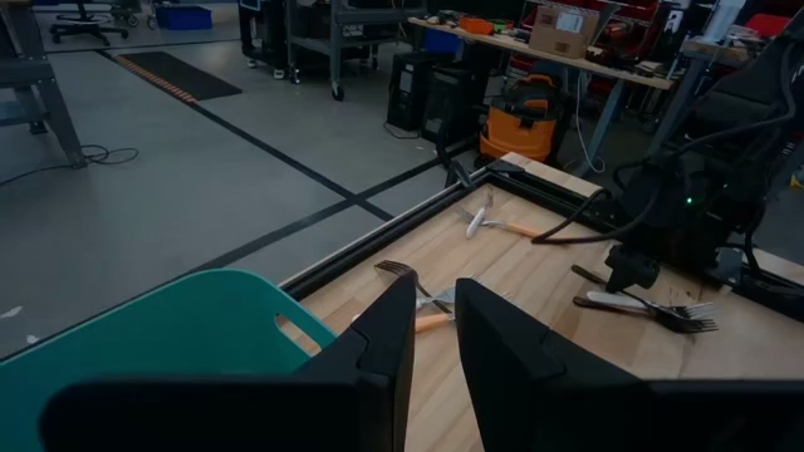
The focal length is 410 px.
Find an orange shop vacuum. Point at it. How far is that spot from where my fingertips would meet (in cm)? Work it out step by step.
Where the fingertips would meet: at (442, 300), depth ~ 11.0 cm
Orange shop vacuum: at (523, 129), depth ~ 264.9 cm
Forward = object depth - fingertip depth = 264.9 - 11.0 = 253.9 cm
Right of the fingertips ~ 76.3 cm
Down from the fingertips ~ -67.1 cm
Straight-line distance = sqrt(forward**2 + right**2 + down**2) = sqrt(253.9**2 + 76.3**2 + (-67.1)**2) = 273.5 cm
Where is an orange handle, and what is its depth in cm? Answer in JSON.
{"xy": [429, 322], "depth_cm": 47.8}
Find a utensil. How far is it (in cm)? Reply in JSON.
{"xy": [680, 325], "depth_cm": 53.3}
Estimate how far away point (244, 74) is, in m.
3.945
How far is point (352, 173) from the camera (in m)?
2.595
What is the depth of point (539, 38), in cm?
260.1
